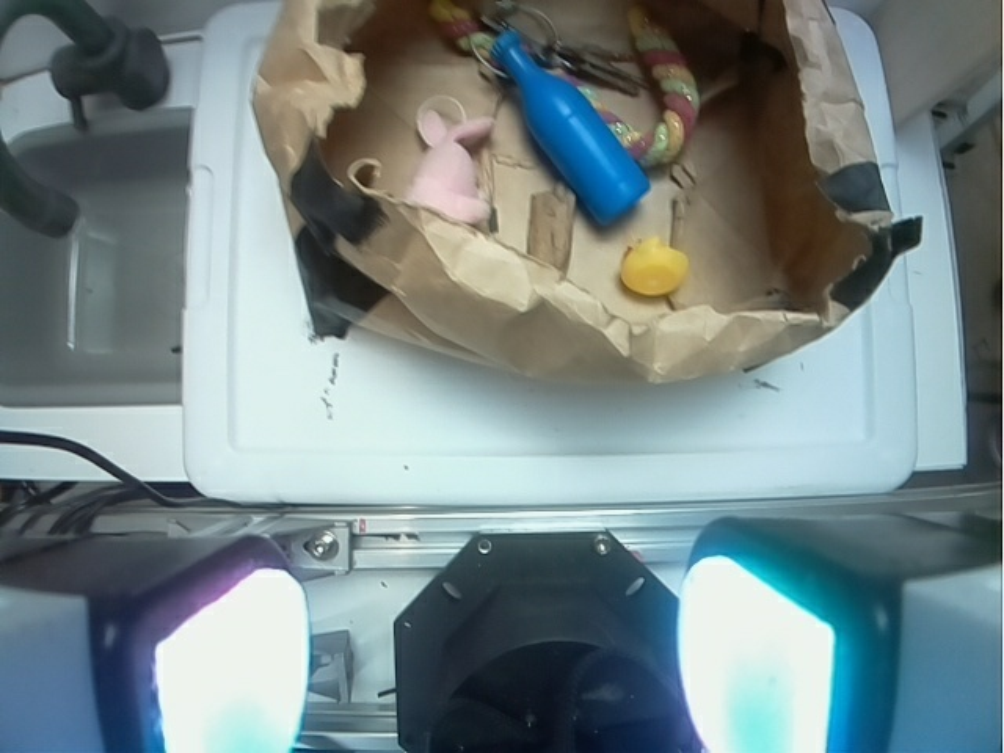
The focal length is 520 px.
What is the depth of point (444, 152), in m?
0.256
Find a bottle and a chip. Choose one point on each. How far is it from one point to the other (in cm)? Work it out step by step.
Bottle: pixel (570, 126), depth ≈ 25.8 cm
Chip: pixel (552, 226), depth ≈ 27.6 cm
Gap in the image plane ≈ 4.7 cm
Depth gap = 27.6 - 25.8 = 1.8 cm
Distance = √(gap in the image plane² + depth gap²) = √(4.7² + 1.8²) = 5.0 cm
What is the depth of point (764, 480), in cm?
27.4
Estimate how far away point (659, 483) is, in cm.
27.5
